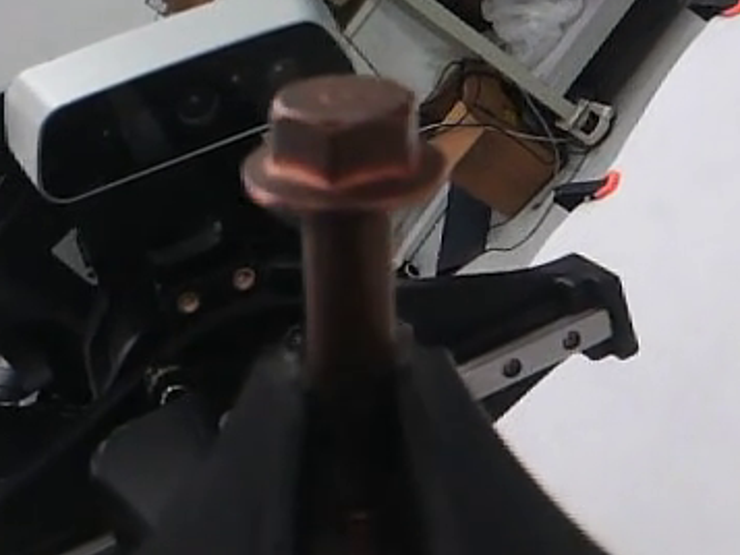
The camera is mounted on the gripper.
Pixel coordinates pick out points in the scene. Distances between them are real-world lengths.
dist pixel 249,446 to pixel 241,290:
16 centimetres
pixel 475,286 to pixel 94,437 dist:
10 centimetres
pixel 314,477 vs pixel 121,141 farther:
pixel 121,141
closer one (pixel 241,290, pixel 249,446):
pixel 249,446
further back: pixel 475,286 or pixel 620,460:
pixel 620,460
